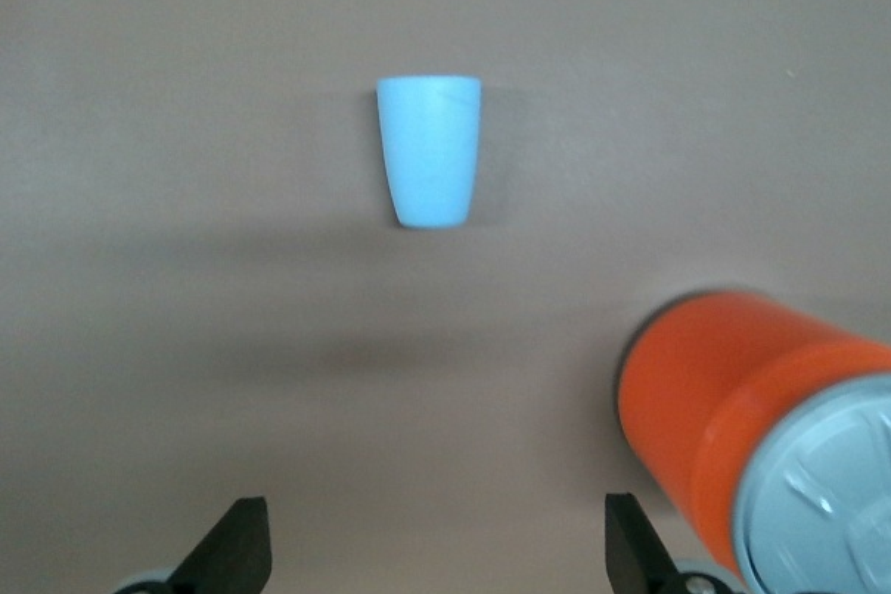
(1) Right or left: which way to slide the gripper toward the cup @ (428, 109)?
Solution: Left
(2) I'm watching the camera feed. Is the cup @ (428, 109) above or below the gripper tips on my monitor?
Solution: Above
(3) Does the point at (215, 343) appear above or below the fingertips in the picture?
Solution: Above
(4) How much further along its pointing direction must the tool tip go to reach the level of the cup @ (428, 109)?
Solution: 248 millimetres
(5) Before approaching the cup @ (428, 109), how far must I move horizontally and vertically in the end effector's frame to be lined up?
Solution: Left: 19 millimetres / up: 160 millimetres
